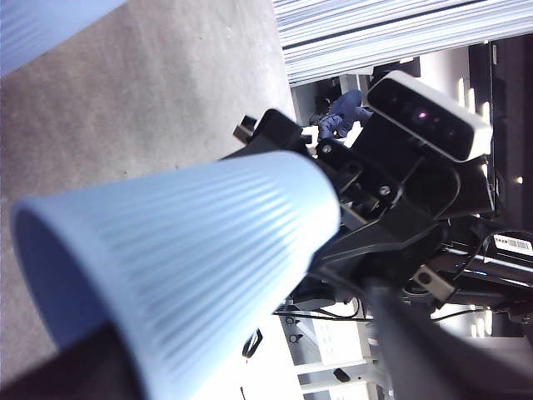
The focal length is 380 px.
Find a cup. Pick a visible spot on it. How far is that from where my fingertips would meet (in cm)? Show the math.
Where the fingertips would meet: at (275, 291), depth: about 12.3 cm
Cup: at (191, 266), depth: about 10.0 cm
Ahead = object depth - fingertip depth = 10.0 - 12.3 = -2.3 cm
Right of the fingertips: about -2.2 cm
Down from the fingertips: about -1.2 cm
Distance = sqrt(ahead^2 + right^2 + down^2) = sqrt((-2.3)^2 + (-2.2)^2 + (-1.2)^2) = 3.4 cm
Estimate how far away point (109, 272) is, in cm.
8.5
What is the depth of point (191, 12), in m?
0.481
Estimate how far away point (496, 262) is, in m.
0.322
